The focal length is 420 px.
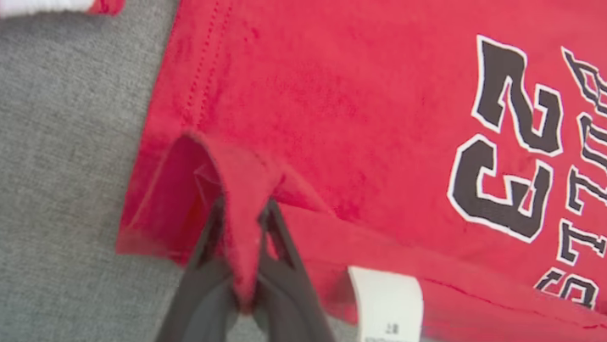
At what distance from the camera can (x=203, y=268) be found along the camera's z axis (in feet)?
0.26

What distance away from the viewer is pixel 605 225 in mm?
287

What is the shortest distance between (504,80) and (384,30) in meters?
0.08

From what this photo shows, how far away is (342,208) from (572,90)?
0.18m

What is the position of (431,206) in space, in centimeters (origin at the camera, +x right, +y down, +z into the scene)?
(5.6, 1.6, 19.6)

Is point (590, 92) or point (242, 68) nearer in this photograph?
point (242, 68)

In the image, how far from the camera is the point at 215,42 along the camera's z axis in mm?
137

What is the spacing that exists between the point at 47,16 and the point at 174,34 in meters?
0.04

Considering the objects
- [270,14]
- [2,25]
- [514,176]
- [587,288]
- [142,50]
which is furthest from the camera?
[587,288]

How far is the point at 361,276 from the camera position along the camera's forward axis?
0.13 metres

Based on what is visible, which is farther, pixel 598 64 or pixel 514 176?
pixel 598 64

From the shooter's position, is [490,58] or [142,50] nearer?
[142,50]

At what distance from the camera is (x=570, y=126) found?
0.859 feet

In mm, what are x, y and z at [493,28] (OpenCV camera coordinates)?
(94, -72, 226)

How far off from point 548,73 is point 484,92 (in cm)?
6.1

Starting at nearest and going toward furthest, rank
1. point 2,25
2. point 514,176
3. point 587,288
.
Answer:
point 2,25 < point 514,176 < point 587,288

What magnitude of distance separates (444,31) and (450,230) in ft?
0.30

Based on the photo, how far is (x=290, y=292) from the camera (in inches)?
3.00

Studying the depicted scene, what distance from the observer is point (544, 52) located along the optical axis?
0.25m

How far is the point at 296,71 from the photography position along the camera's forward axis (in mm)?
156

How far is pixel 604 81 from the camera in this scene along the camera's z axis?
0.952ft

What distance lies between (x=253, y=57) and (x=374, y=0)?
6.5 centimetres

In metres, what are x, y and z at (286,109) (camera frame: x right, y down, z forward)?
(-0.007, -0.023, 0.154)
